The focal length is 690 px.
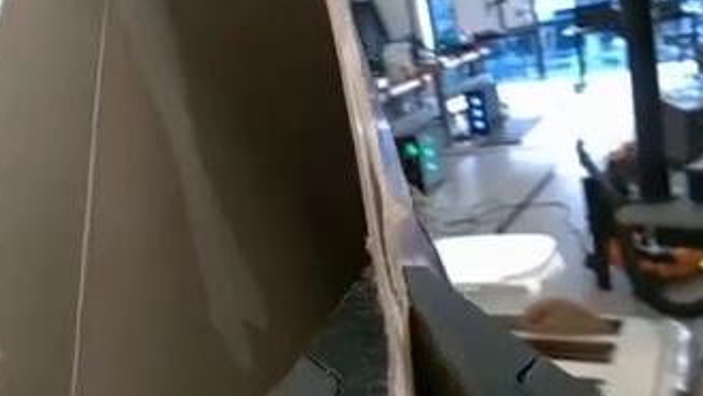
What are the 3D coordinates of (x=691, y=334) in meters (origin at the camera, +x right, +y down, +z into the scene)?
(0.298, 0.120, 0.610)

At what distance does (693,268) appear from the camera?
2.34 metres

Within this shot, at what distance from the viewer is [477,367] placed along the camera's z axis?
0.233 feet

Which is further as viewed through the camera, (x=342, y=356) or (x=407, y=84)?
(x=407, y=84)

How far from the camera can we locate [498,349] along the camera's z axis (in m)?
0.07

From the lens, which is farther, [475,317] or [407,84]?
[407,84]

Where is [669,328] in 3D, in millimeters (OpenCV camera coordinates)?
(281, 115, 613)

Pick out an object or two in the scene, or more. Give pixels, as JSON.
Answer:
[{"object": "cardboard wall", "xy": [306, 140]}]

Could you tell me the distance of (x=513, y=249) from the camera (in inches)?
76.74

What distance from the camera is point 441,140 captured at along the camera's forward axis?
5.07m

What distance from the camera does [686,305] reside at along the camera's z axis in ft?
7.43

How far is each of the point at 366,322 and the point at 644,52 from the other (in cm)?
104.7

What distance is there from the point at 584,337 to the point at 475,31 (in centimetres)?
462.1

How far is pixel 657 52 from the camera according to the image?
39.76 inches

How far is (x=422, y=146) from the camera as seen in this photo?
485.7 cm

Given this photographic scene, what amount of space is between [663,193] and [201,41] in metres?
1.02

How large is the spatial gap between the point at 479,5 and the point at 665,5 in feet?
13.71
